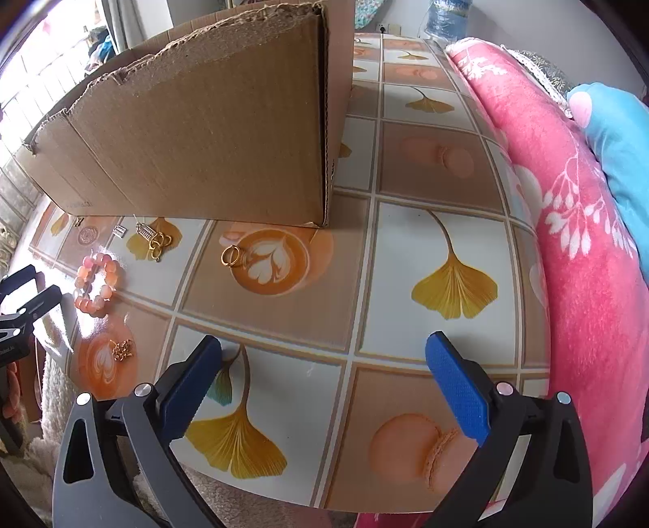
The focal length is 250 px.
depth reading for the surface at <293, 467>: 9.0 cm
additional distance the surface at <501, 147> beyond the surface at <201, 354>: 8.4 cm
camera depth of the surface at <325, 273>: 13.3 cm
